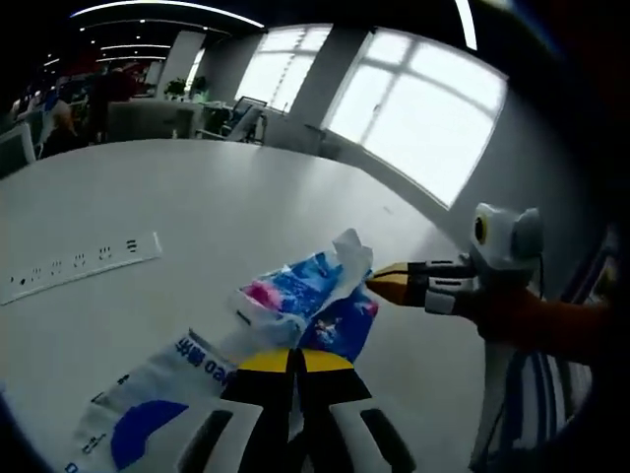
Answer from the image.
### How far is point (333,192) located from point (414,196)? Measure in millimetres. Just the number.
1540

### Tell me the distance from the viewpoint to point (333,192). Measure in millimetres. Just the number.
624

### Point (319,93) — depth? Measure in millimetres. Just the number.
2198

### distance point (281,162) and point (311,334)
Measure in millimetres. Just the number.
679

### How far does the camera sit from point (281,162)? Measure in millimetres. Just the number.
690

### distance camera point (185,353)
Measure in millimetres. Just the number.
148

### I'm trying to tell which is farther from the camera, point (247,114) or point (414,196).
point (414,196)

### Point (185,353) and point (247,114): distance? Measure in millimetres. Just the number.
1777

